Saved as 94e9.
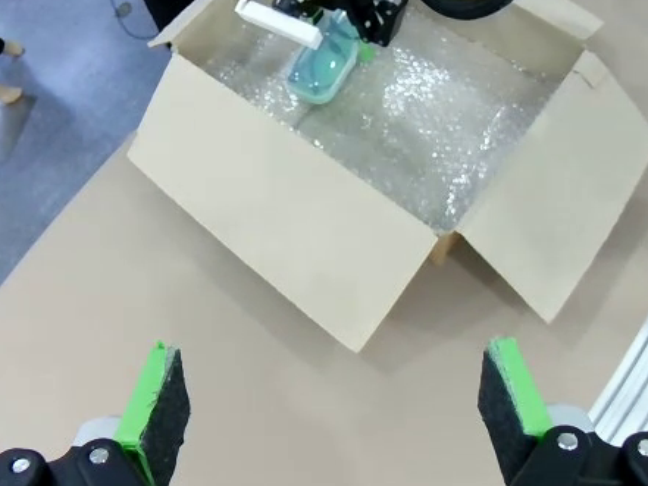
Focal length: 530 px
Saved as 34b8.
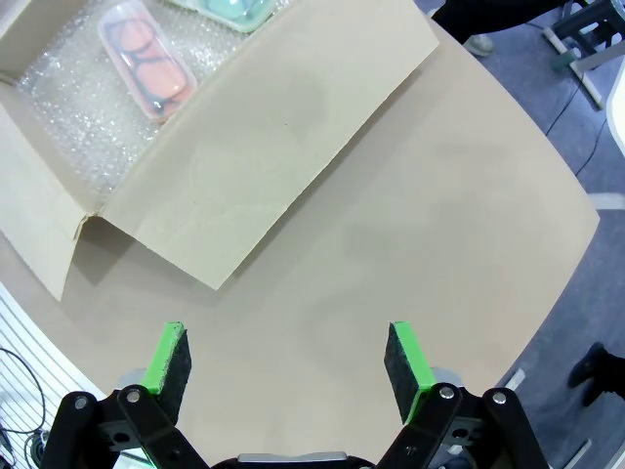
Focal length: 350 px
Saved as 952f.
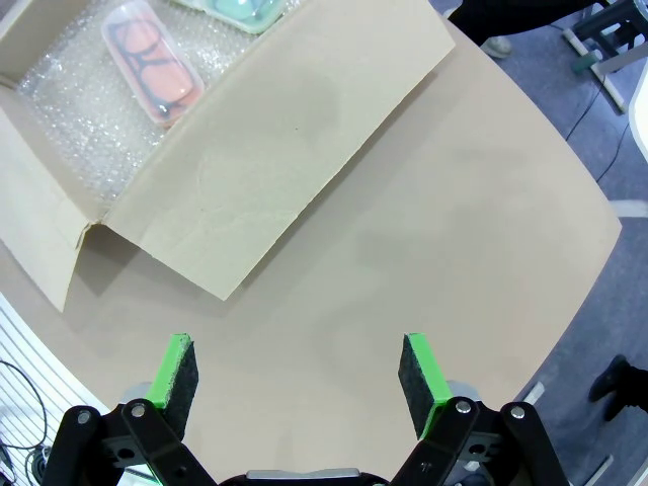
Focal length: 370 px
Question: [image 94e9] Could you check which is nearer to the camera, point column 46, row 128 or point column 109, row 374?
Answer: point column 109, row 374

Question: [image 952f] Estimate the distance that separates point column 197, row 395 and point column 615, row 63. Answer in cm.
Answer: 201.8

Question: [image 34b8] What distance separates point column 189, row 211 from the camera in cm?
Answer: 27.7

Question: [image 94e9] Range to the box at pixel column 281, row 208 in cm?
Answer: 48.3

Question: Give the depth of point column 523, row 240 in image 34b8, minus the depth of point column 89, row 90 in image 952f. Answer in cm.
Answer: 6.2

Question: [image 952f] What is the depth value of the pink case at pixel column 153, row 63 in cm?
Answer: 32.1

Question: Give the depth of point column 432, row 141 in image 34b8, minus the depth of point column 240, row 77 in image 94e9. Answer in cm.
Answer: -25.3

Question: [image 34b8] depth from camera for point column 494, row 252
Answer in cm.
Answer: 37.5

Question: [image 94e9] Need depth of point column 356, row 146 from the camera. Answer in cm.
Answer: 56.6

